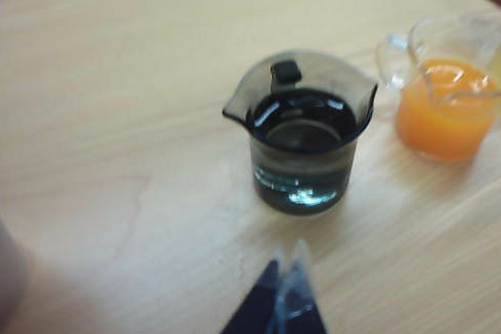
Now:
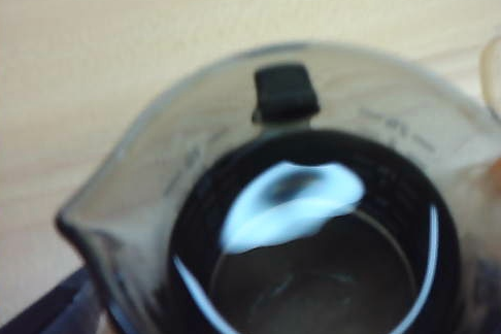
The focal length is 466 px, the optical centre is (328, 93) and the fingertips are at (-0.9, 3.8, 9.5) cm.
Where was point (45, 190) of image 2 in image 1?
[162, 127]
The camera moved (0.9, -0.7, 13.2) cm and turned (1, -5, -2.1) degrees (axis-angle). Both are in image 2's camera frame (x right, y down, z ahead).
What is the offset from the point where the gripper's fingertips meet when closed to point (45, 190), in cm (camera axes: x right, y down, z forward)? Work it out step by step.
In image 1: (162, 127)
Lens distortion: small
Without the rotation = (162, 127) rotated by (-1, 5, 2.1) degrees = (205, 129)
Parallax in x = 205 - 45 = 160 px
Pixels from centre = 205 - 328 = -123 px
Depth = (focal length * move right - pixels from centre * move ahead) / parallax = (466 * 0.9 - (-123) * 13.2) / 160 = (419.4 - (-1623.6)) / 160 = 2043 / 160 = 12.8 cm
Right of the camera = (x - centre x) * depth / focal length = (45 - 328) * 12.8 / 466 = -7.8 cm
Down from the camera = (y - centre y) * depth / focal length = (190 - 93) * 12.8 / 466 = 2.7 cm
From the fingertips = (right, down, depth) - fingertips = (-7.8, 2.7, 12.8) - (-0.9, 3.8, 9.5) = (-6.9, -1.1, 3.3) cm
Would closing now pinch that exact spot? no
